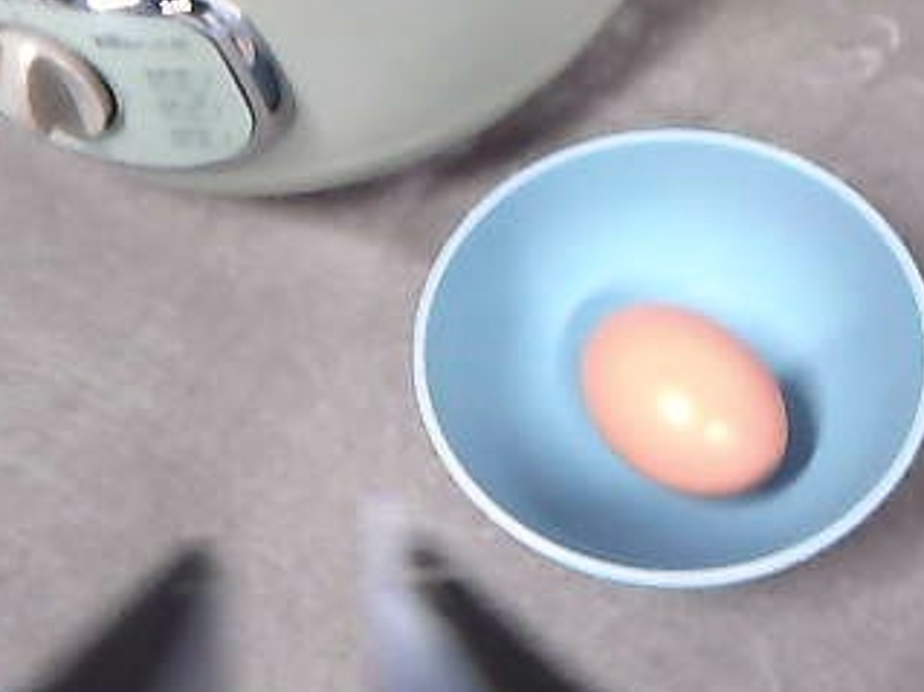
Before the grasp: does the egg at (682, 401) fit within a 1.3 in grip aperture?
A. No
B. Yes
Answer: A
